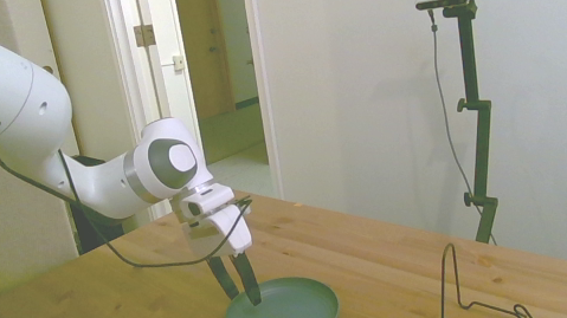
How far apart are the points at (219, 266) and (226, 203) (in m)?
0.157
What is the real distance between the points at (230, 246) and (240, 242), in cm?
1.9
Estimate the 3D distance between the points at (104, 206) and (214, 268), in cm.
24.4
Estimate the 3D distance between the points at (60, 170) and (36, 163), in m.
0.085
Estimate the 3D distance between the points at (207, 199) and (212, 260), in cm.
16.4
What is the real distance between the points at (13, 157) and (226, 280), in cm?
44.4
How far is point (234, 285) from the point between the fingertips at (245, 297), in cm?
4.5
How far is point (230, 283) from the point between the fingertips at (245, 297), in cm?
4.8
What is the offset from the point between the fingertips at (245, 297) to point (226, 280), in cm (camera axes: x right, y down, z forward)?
-3.8, -2.0, 3.1
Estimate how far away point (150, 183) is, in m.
0.696
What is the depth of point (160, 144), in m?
0.711
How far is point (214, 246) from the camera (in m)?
0.798
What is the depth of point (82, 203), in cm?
70.8
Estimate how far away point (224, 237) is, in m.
0.752
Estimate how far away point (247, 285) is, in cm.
78.2
